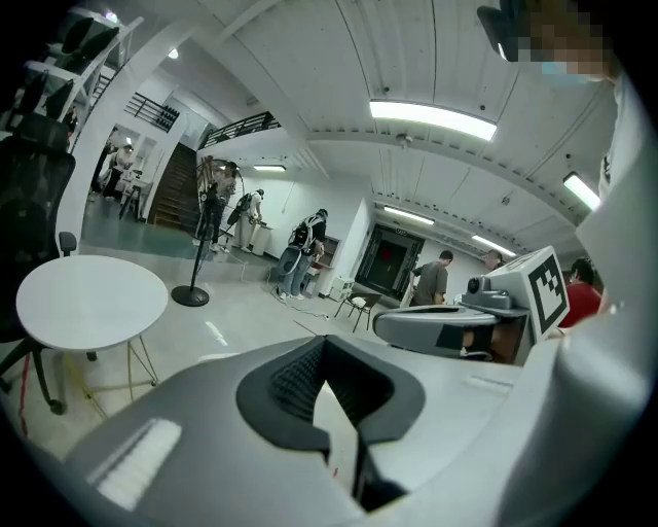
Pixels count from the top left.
Need depth of the surface at (377, 159) from the camera. Report lengths in centimeters.
=> 240
Depth check: which is nearer the camera, the surface at (293, 315) or the surface at (398, 180)?
=> surface at (293, 315)
Tell me the distance between the camera and the surface at (196, 270). Report lengths in centimeters.
=> 132
Can you tell if the surface at (461, 225) is closer to the camera than the surface at (260, 173)? (Y/N)
=> Y
Report the depth value at the surface at (276, 220). Report lengths in centimeters.
=> 391
how far is the surface at (260, 173) from the surface at (377, 159) in real life
Report lengths in centimeters.
=> 377
Quick check: how far is the surface at (276, 220) from the surface at (293, 315), in centimeters?
=> 275
For the log: distance between the surface at (398, 180) and the surface at (461, 225), in centimeters?
=> 191
